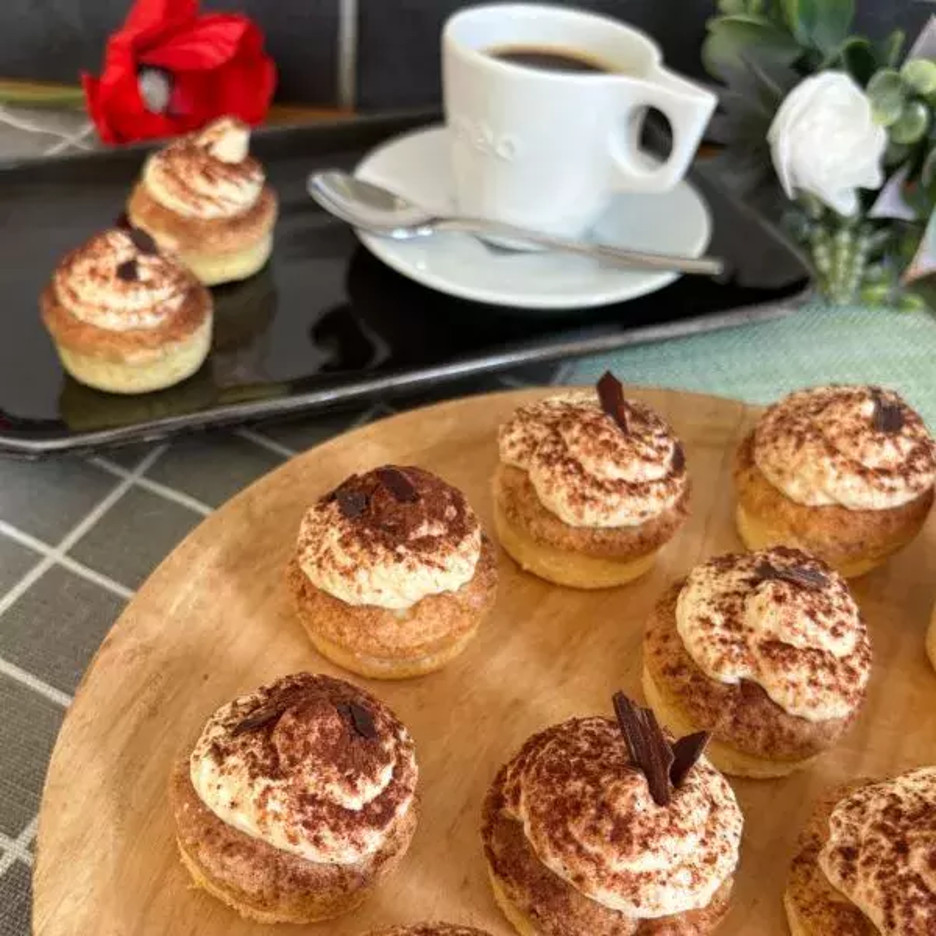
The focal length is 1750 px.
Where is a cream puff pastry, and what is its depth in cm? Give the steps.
Position in the image: (610, 832)
Endpoints: (482, 822), (738, 844)
Apparent size = sqrt((738 - 482)**2 + (844 - 822)**2) = 257 px
True size ~ 5.8 cm
Depth = focal length * true size / apparent size = 1750 * 5.8 / 257 = 39.5 cm
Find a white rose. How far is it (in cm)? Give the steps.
Position in the image: (827, 141)
Endpoints: (815, 75), (843, 214)
Apparent size = sqrt((843 - 815)**2 + (214 - 75)**2) = 142 px
True size ~ 4.3 cm
Depth = focal length * true size / apparent size = 1750 * 4.3 / 142 = 53.0 cm
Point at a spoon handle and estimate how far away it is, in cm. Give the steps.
Position in the image: (585, 247)
Endpoints: (432, 222), (723, 272)
Apparent size = sqrt((723 - 432)**2 + (272 - 222)**2) = 295 px
True size ~ 9.1 cm
Depth = focal length * true size / apparent size = 1750 * 9.1 / 295 = 54.0 cm
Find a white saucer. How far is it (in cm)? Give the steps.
Position in the image: (528, 270)
Endpoints: (359, 233), (699, 255)
Apparent size = sqrt((699 - 359)**2 + (255 - 233)**2) = 341 px
True size ~ 10.6 cm
Depth = focal length * true size / apparent size = 1750 * 10.6 / 341 = 54.4 cm
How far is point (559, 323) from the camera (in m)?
0.534
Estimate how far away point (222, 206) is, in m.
0.534
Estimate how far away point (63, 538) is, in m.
0.474
